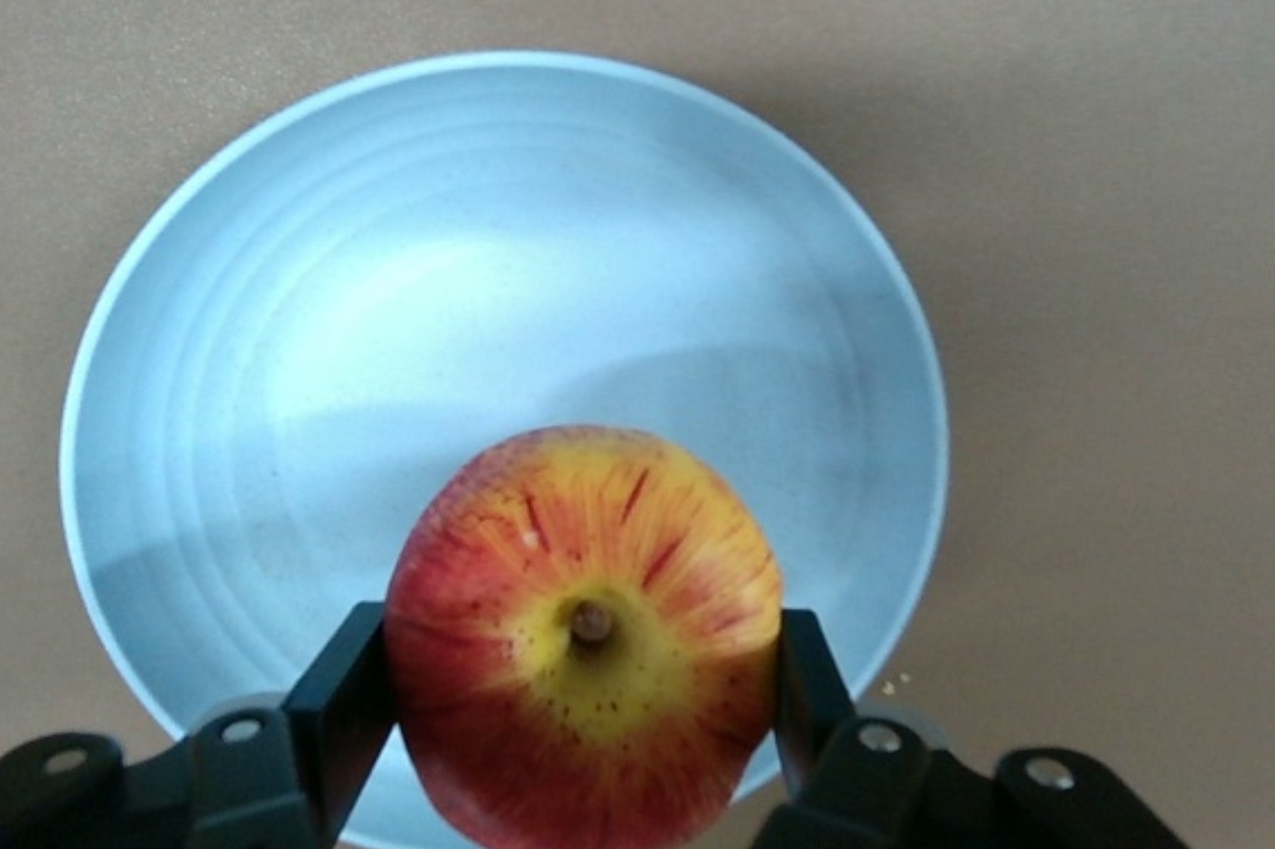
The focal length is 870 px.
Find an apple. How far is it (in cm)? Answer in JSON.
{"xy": [583, 617], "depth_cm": 13.6}
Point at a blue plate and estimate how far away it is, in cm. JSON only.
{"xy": [455, 254], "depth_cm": 20.4}
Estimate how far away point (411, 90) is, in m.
0.17
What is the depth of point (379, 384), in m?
0.21
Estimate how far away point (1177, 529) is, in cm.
25.4
